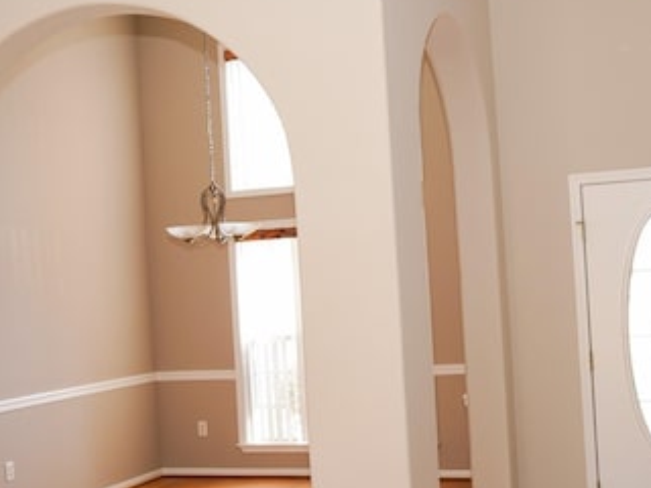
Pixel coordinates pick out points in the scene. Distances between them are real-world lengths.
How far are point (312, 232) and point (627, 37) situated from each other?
8.21ft

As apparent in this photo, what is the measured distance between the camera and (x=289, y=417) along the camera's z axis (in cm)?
801

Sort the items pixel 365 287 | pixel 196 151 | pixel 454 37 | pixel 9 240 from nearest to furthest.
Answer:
1. pixel 365 287
2. pixel 454 37
3. pixel 9 240
4. pixel 196 151

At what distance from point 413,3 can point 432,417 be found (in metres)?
1.78

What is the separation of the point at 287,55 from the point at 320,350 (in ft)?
3.94

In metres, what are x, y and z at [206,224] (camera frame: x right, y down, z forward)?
(-0.86, -0.14, 7.31)

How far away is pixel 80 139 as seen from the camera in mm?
7725

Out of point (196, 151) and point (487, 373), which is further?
point (196, 151)

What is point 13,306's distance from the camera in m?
6.89

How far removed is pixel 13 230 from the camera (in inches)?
274

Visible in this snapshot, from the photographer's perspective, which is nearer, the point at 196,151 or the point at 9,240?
the point at 9,240

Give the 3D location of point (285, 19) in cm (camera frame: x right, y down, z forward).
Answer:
(-16, -91, 411)

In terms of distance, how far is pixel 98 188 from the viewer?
7.89 meters

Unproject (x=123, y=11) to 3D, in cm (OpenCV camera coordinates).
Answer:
(-91, -105, 459)

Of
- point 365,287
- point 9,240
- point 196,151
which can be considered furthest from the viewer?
point 196,151

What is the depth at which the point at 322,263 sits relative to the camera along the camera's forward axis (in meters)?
4.03

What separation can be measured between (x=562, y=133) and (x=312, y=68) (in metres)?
2.09

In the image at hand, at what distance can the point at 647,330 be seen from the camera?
214 inches

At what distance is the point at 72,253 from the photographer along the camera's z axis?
7.56m

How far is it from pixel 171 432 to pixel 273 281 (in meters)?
1.55

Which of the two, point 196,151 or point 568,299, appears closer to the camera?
point 568,299

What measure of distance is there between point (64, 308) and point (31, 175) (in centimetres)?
99

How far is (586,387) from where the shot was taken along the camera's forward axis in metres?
5.53
